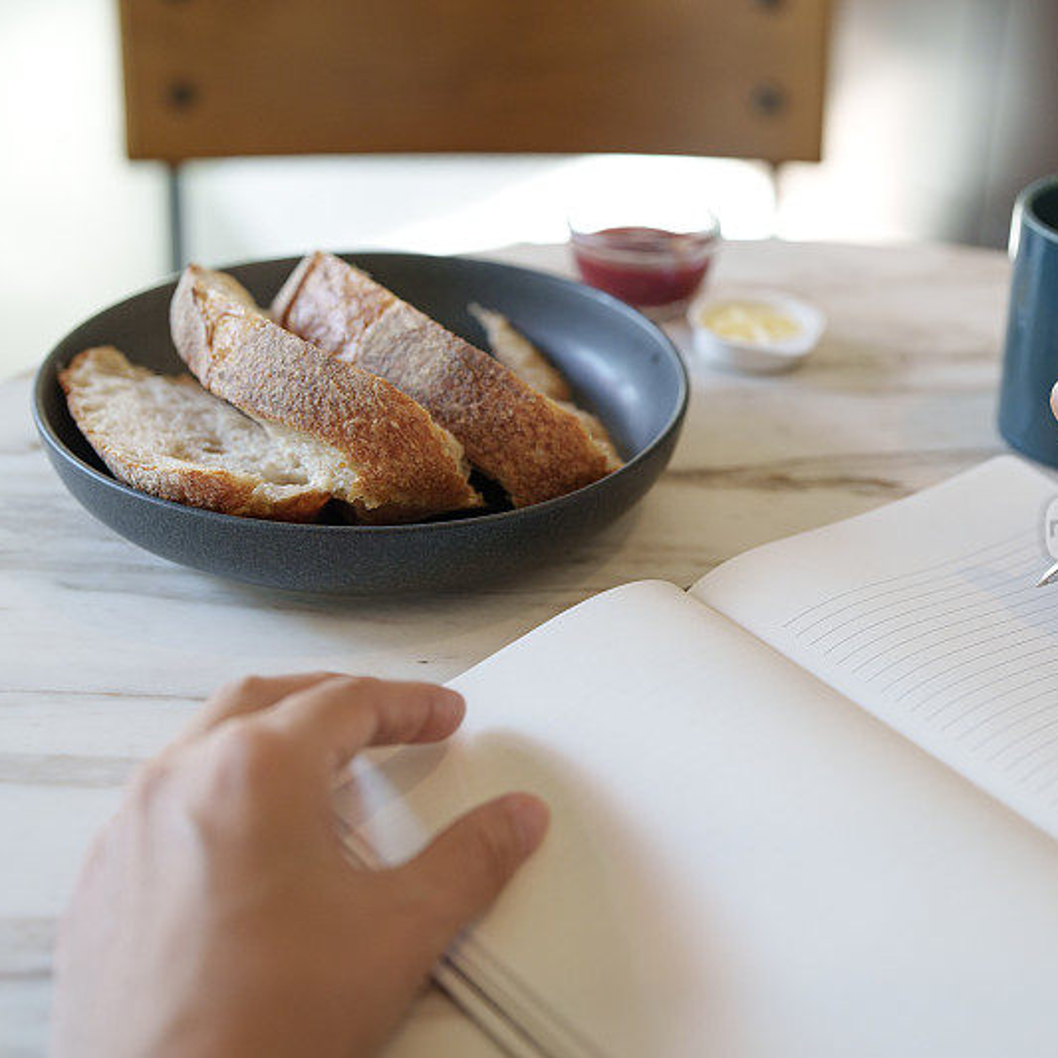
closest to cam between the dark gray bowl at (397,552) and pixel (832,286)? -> The dark gray bowl at (397,552)
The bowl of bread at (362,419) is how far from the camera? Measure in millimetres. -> 600 mm
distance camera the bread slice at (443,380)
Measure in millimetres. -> 629 mm
